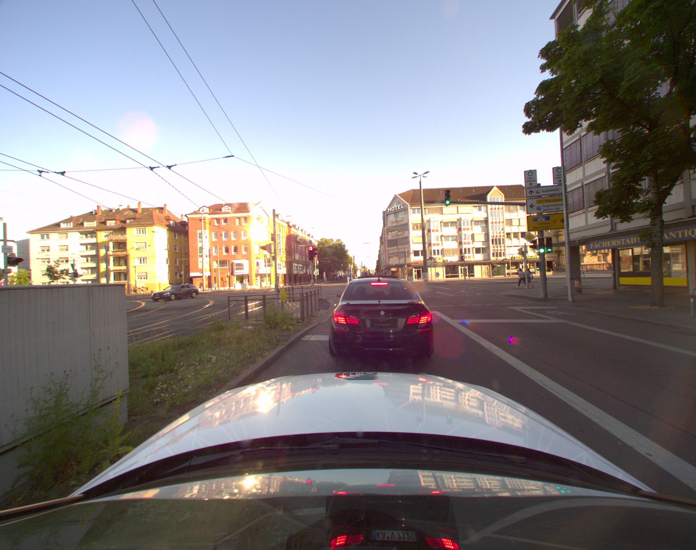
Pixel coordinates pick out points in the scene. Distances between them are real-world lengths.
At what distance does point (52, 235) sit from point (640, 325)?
308 ft

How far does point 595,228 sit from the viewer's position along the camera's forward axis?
16.3 meters

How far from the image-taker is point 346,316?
411 cm

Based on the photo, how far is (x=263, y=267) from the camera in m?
59.6

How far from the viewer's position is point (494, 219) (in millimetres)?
56418

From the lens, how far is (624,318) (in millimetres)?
7892

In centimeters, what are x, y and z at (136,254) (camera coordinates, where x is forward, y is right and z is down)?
(5706, -4738, -397)

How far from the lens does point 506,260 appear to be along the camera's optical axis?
183 feet

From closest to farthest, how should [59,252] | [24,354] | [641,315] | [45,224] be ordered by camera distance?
1. [24,354]
2. [641,315]
3. [59,252]
4. [45,224]

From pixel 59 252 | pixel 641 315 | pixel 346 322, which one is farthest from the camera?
pixel 59 252

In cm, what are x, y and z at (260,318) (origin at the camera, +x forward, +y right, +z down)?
(941, -333, 160)

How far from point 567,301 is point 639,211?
4.47m

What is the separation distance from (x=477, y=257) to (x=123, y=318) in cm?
6191

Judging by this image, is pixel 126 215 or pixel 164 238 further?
pixel 126 215

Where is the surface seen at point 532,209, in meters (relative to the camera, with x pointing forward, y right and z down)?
(13.99, 9.63, -3.39)

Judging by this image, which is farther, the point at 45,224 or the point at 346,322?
the point at 45,224

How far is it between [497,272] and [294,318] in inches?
2475

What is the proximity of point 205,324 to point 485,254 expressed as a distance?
58.9m

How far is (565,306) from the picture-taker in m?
10.7

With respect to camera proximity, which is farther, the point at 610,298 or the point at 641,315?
the point at 610,298

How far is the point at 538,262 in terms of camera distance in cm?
5655

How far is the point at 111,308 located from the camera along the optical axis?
8.10 feet

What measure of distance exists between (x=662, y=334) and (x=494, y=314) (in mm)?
3863
